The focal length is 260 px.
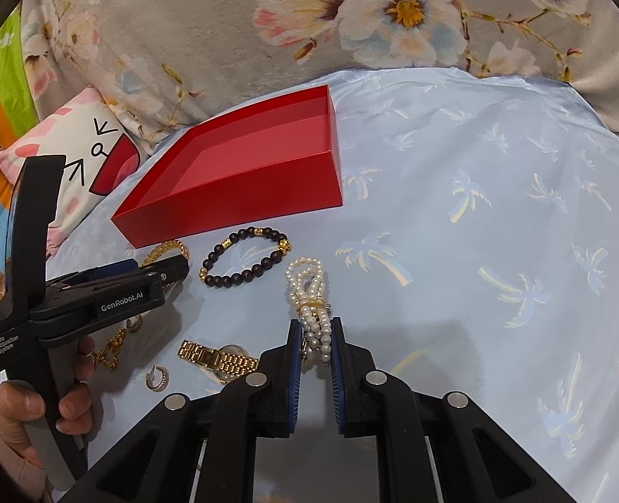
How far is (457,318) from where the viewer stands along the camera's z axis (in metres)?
0.12

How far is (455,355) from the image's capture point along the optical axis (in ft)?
0.35

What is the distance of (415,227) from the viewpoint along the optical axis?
17.4cm

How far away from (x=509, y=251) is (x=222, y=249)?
0.703ft

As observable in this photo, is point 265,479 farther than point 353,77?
No

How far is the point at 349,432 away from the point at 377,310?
8.8 cm

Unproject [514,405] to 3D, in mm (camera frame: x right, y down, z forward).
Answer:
(95, 71, 79)

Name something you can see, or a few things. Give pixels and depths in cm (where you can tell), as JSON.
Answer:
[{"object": "light blue cloth", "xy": [485, 232], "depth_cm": 15.3}, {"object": "white pearl bracelet", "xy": [308, 283]}]

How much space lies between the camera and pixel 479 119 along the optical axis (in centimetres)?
24.0

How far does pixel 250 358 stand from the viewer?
0.439ft

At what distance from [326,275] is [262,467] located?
119 millimetres

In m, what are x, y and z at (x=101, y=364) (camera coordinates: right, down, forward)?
(-0.178, 0.093, 0.157)

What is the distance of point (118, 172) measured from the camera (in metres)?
0.52

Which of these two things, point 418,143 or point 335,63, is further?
point 335,63

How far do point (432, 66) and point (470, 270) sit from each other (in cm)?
43.9

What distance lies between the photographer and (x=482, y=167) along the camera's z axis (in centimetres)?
19.2

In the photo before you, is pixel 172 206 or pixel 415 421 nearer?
pixel 415 421

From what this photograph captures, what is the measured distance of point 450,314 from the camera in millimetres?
124
